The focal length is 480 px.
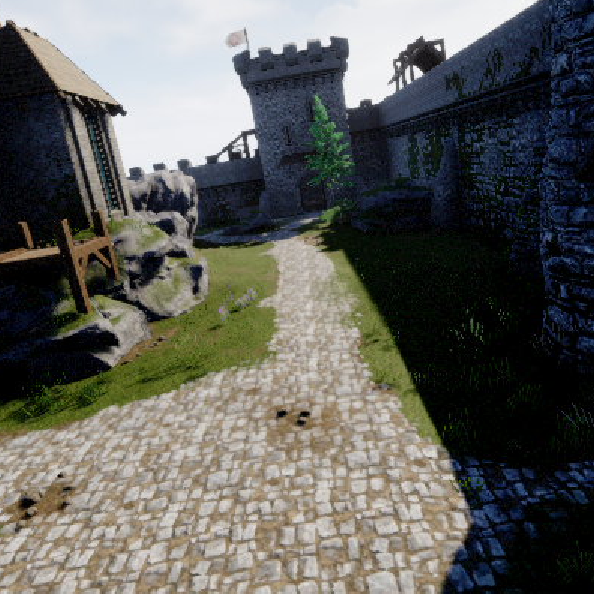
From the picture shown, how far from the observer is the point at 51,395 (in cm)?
1495

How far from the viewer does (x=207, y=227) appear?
177ft

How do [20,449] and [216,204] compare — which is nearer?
[20,449]

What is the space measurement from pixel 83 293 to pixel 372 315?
995cm

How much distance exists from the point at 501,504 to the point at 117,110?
2590 centimetres

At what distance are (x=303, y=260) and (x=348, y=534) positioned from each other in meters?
21.2

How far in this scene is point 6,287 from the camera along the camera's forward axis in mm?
15982

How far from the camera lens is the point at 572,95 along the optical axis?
34.9ft

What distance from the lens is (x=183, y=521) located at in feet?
28.8

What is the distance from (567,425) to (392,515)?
4.52 meters

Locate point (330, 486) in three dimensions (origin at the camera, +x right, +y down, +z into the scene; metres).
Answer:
(0.63, 3.44, 8.95)

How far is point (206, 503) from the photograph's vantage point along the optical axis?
29.9 ft

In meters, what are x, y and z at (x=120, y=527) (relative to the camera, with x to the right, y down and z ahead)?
(-3.13, 4.08, 8.93)

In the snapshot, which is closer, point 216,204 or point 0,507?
point 0,507

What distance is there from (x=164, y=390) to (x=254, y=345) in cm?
336

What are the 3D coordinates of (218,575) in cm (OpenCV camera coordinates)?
(-117, 417, 752)

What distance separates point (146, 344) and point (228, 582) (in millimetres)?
11980

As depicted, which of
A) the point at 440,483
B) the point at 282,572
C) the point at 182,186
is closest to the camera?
the point at 282,572

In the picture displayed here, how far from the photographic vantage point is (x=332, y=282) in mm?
22460

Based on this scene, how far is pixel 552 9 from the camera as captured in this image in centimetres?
1075

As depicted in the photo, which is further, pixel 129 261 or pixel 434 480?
pixel 129 261

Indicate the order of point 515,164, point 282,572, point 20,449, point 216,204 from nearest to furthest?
point 282,572
point 20,449
point 515,164
point 216,204

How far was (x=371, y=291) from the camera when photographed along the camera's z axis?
1997 centimetres
